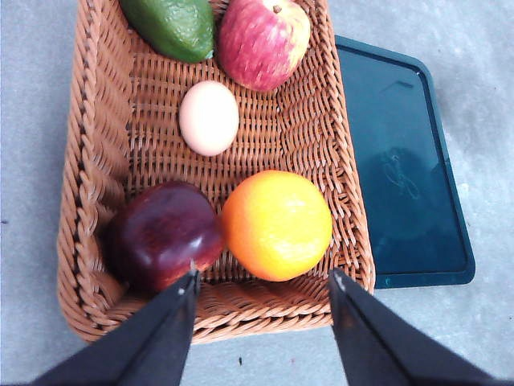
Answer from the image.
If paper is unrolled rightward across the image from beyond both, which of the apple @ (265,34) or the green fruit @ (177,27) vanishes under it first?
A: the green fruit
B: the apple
A
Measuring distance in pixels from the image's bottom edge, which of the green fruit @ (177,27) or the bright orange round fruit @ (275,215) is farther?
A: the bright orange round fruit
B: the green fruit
B
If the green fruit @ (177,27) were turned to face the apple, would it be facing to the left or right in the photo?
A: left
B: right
B
